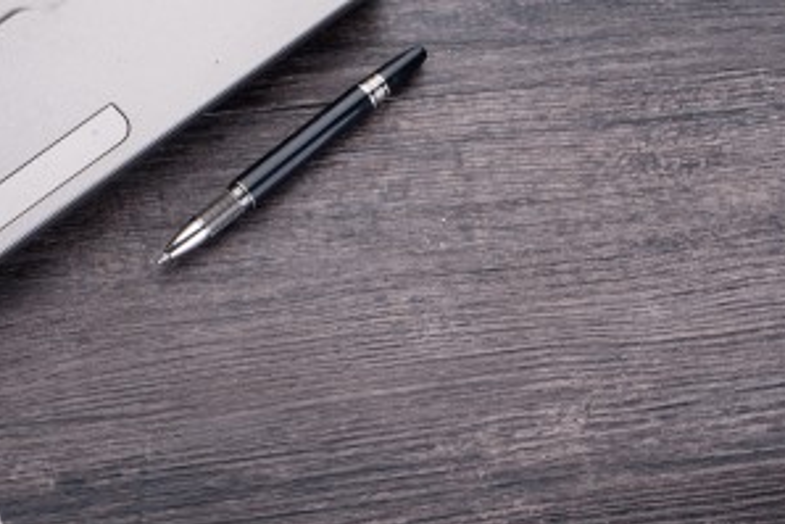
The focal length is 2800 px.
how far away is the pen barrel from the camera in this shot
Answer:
1.125 m.
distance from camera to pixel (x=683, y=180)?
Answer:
1.158 m.
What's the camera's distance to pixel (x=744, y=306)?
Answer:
1.150 m.
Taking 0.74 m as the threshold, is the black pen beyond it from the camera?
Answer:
Yes.
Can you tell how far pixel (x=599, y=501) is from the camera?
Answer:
1.122 m.
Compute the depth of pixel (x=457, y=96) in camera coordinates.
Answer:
1.146 m.
